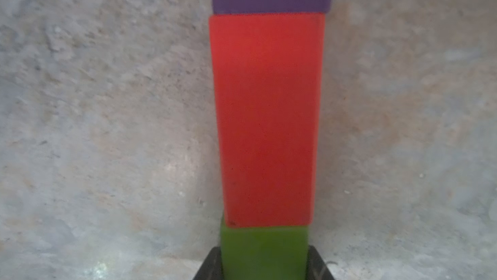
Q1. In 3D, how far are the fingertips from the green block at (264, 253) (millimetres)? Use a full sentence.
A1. The straight-line distance between the gripper tips and the green block at (264, 253) is 17mm.

